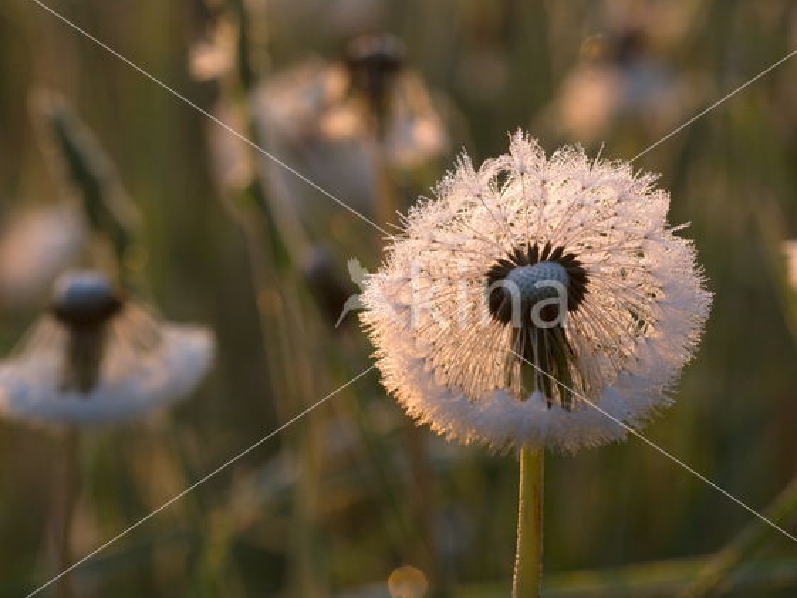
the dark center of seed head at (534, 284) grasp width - 1.3 centimetres
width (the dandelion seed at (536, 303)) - 4.3 centimetres
